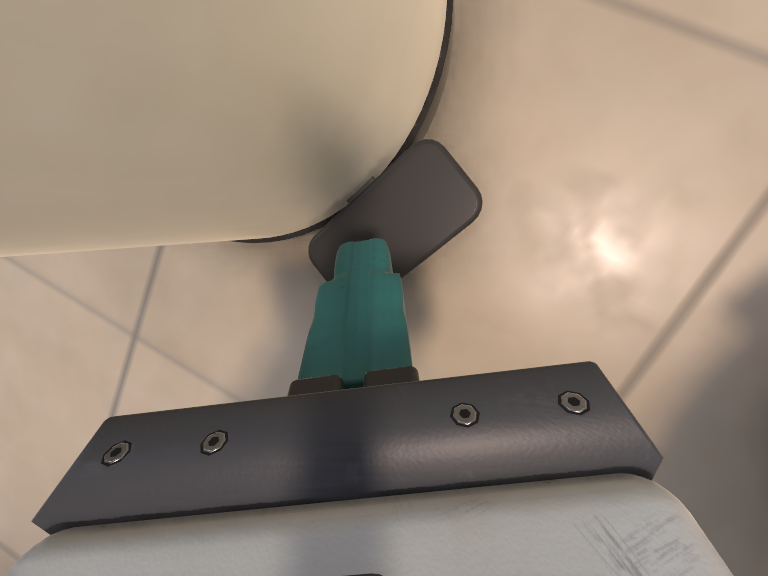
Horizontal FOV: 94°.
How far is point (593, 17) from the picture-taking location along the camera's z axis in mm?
189

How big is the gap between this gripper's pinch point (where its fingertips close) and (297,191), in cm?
4.2

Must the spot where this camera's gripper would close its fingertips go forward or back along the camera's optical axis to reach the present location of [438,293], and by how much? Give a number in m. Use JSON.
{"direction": "forward", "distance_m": 0.080}

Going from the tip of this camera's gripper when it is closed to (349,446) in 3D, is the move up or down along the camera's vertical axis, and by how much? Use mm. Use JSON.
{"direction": "down", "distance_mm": 33}

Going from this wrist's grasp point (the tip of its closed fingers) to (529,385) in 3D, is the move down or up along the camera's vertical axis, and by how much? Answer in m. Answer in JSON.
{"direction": "down", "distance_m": 0.025}

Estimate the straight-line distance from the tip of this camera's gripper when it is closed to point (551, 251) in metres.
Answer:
0.123

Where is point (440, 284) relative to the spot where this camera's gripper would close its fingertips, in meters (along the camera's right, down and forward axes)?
(0.044, 0.006, 0.079)

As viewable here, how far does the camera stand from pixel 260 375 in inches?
10.91

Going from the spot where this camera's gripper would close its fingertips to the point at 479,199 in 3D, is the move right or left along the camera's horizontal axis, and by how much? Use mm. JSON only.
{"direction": "right", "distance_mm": 54}

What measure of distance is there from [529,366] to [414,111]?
165 millimetres

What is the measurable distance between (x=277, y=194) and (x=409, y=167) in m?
0.075

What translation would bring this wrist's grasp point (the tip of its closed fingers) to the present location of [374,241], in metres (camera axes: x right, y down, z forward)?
(0.003, -0.010, -0.012)

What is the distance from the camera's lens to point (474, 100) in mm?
209

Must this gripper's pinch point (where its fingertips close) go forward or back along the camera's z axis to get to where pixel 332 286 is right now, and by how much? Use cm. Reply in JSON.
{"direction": "back", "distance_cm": 3.6}

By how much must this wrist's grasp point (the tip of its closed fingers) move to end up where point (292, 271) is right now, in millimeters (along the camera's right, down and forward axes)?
(-58, -4, 102)

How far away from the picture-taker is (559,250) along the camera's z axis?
21.2 cm

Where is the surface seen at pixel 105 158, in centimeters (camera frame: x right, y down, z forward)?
(-5.4, -2.5, 6.9)

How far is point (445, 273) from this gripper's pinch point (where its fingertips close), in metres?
0.090

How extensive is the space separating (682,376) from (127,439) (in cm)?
26.3

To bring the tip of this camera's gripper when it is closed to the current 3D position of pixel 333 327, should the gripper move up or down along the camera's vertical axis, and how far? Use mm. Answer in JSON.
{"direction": "down", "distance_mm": 19}
